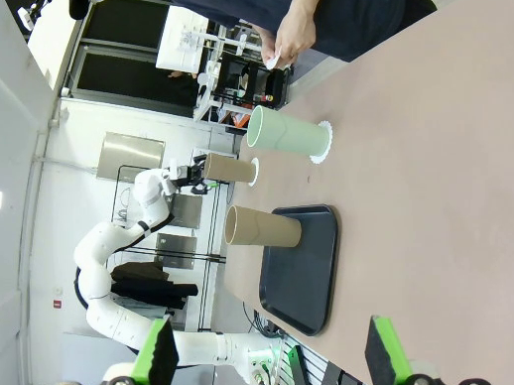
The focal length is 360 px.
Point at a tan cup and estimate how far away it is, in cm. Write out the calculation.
Pixel: (248, 227)
Edge pixels: (225, 224), (300, 227)
Size in the image = sqrt((300 - 225)^2 + (227 - 224)^2) = 75 px
Physical size ≈ 16.8 cm
Distance = focal length * physical size / size in the image = 360 * 16.8 / 75 = 80.6 cm
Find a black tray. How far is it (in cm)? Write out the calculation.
Pixel: (297, 275)
Edge pixels: (291, 325), (305, 206)
Size in the image = sqrt((305 - 291)^2 + (325 - 206)^2) = 120 px
Physical size ≈ 26.6 cm
Distance = focal length * physical size / size in the image = 360 * 26.6 / 120 = 79.8 cm
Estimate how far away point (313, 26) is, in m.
0.688
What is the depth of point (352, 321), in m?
0.578
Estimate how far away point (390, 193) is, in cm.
53.3
